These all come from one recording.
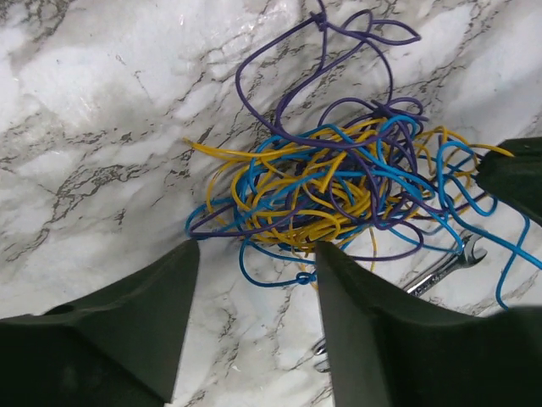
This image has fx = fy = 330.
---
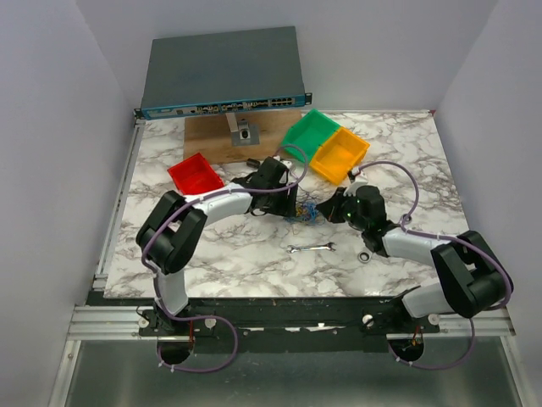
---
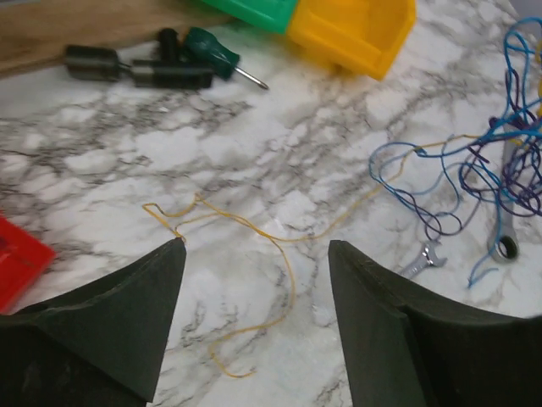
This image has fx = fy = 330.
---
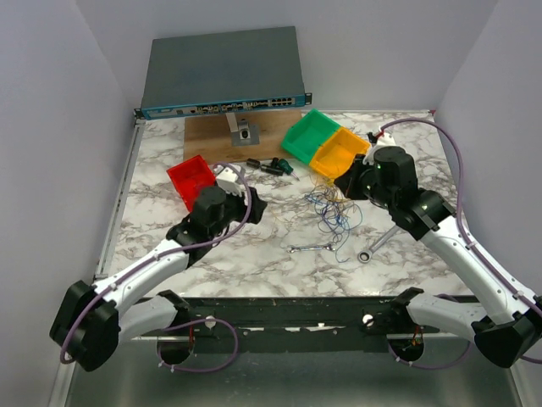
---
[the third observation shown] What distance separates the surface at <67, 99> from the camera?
I'd estimate 29.6 centimetres.
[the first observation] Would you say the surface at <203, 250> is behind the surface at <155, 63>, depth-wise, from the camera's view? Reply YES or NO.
YES.
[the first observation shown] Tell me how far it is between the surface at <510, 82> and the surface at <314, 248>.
Straight line: 17.0 centimetres.
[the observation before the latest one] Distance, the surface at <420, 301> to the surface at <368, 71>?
~33.9 centimetres
